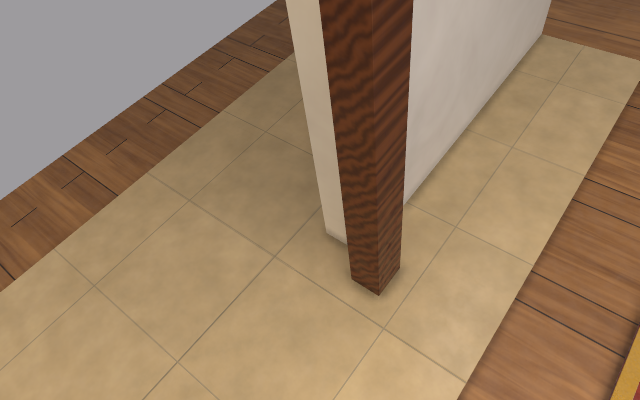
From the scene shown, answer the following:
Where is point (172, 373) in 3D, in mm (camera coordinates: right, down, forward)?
(-492, 578, 1544)

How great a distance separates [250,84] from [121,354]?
1499 millimetres

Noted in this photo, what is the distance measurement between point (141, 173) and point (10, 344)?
2.835 feet

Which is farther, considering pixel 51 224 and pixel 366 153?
pixel 51 224

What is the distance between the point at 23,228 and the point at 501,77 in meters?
2.288

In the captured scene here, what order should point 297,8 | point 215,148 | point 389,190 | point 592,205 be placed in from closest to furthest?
point 297,8, point 389,190, point 592,205, point 215,148

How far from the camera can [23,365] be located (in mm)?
1620

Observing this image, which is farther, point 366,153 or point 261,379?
point 261,379

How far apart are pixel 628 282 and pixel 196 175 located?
1740 mm

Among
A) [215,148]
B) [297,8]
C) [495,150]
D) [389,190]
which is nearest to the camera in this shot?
[297,8]

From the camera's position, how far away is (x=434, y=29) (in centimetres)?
136.4

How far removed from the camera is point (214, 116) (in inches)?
93.36

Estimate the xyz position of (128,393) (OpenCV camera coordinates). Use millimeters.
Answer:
(-628, 635, 1519)

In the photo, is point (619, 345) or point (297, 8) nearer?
point (297, 8)

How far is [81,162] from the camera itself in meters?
2.267

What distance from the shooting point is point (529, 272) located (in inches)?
64.11

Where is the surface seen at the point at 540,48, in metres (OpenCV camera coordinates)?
(1.136, -0.780, 2.386)

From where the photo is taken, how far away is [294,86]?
7.925ft

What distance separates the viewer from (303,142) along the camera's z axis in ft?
7.060

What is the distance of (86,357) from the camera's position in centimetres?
161.3

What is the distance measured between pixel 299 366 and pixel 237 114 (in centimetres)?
131.6

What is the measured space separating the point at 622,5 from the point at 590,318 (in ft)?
6.468

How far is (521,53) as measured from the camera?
2303 mm
